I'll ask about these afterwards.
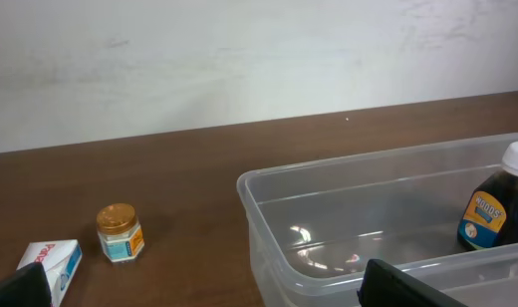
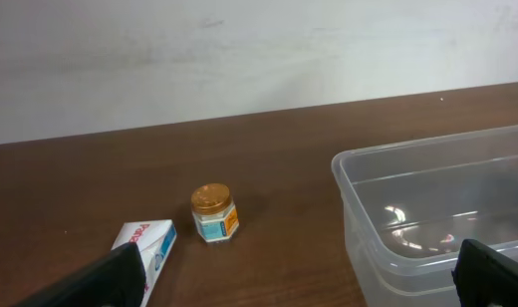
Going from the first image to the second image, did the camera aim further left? yes
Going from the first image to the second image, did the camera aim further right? no
